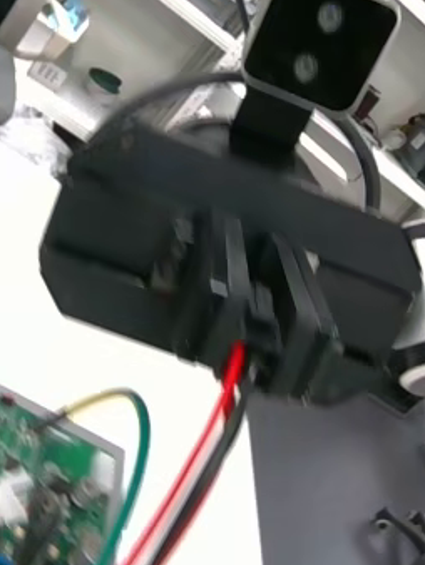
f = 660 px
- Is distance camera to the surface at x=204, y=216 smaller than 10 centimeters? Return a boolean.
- False
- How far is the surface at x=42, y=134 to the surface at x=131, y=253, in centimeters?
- 217.4 centimeters or so.
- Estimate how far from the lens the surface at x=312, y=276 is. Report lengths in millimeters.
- 180 millimeters, roughly.
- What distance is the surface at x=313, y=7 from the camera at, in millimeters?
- Maybe 198 millimeters.
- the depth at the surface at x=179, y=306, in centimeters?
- 20.6 centimeters, roughly.
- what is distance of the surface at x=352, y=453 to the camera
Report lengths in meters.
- 2.579 meters.
